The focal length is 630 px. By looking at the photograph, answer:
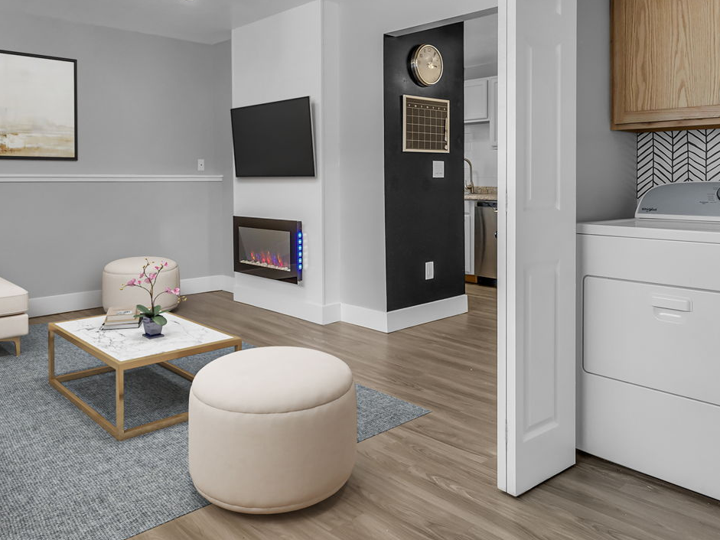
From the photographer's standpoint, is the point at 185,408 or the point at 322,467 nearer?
the point at 322,467

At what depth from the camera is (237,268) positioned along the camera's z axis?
5.60 meters

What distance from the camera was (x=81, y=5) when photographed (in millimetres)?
4527

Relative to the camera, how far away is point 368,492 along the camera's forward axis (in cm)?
235

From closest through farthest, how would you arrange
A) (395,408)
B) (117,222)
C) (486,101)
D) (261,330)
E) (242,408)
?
(242,408) → (395,408) → (261,330) → (117,222) → (486,101)

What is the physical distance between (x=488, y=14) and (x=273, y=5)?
1.76 meters

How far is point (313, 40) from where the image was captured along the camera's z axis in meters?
4.48

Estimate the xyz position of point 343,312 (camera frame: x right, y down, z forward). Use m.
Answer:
(-0.13, 0.29, 4.85)

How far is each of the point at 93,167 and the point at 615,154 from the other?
14.0 ft

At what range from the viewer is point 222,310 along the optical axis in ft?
17.4

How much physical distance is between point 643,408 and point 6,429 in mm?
2652

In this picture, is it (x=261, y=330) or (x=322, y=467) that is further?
(x=261, y=330)

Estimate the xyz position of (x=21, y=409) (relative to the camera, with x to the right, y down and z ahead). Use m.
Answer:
(-1.62, 0.64, 3.12)

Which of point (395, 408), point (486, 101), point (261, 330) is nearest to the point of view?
point (395, 408)

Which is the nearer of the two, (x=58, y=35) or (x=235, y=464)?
(x=235, y=464)

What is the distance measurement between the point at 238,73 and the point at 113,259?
6.44 ft

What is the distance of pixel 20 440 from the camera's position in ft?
9.11

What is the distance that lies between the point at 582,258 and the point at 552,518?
0.94 metres

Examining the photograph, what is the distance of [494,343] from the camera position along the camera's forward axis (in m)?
4.26

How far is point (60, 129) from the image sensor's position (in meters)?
5.02

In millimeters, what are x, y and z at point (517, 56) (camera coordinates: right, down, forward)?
(536, -734, 2046)

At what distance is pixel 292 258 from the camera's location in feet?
16.3

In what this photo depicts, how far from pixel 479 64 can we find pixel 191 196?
10.8ft
